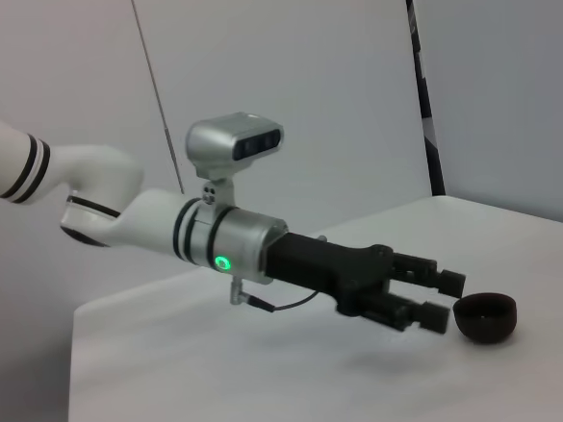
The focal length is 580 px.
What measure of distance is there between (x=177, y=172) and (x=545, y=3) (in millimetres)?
506

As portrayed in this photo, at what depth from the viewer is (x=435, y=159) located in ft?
3.16

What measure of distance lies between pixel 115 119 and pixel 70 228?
11.16 inches

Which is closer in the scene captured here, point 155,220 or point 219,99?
point 155,220

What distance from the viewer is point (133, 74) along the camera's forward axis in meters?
0.76

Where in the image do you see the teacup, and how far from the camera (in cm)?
(487, 317), 49.9 cm

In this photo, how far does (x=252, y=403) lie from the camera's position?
1.571ft

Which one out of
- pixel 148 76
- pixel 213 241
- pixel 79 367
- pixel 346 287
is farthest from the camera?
pixel 148 76

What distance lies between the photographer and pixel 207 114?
810mm

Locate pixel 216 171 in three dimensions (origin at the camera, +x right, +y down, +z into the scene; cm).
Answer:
(-5.3, -3.2, 47.3)

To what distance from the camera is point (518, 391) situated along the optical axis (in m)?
0.42

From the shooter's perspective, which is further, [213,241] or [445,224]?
[445,224]

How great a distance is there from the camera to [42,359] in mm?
800

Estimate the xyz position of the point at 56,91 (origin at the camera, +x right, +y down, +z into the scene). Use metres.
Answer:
(-0.281, -0.149, 0.739)

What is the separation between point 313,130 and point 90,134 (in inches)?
12.31

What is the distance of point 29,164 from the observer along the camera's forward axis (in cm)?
49.1

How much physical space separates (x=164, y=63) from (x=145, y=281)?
0.988ft

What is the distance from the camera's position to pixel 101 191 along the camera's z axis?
52.2 cm
